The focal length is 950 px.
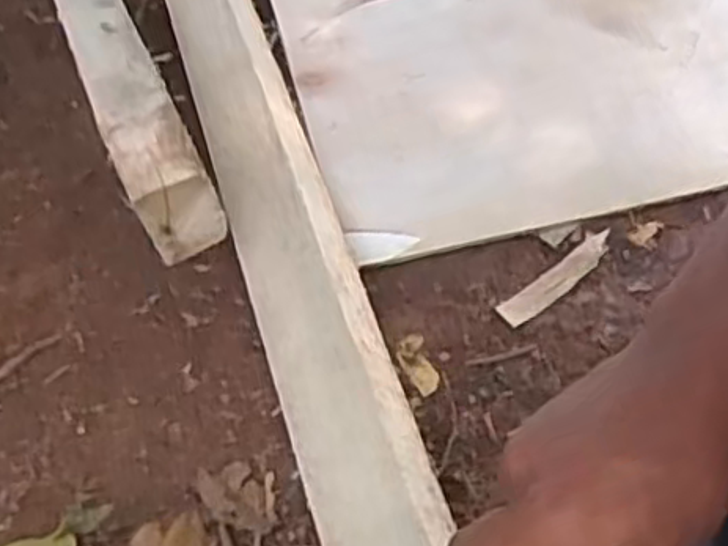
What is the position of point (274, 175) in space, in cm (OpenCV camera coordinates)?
(-5.3, -6.2, 60.3)

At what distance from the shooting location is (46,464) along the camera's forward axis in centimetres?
56.2

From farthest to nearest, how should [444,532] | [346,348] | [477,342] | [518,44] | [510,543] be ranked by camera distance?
[518,44] > [477,342] > [346,348] > [444,532] > [510,543]

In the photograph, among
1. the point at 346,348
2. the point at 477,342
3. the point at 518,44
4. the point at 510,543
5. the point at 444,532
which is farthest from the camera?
the point at 518,44

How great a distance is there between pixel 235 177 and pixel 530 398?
231 mm

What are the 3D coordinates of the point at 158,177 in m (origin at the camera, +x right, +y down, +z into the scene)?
(-0.106, -0.053, 0.529)

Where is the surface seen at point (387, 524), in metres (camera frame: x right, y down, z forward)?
(0.014, 0.115, 0.460)

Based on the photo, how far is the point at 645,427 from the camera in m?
0.33

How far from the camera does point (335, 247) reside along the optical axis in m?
0.58

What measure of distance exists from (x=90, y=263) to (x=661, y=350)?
0.42m

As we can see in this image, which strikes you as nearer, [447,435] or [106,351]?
[447,435]

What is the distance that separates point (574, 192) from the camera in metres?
0.64

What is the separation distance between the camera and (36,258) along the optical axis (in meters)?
0.66

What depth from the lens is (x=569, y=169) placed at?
0.65m

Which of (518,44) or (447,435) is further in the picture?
(518,44)

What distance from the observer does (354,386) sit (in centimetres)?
50.3

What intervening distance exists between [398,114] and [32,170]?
260mm

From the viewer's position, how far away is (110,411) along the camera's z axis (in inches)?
22.81

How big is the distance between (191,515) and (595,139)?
1.203ft

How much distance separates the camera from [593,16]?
74.6 cm

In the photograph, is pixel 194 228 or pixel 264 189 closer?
pixel 194 228

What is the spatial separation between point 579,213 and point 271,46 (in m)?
0.27

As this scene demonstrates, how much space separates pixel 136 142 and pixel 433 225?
19.2cm
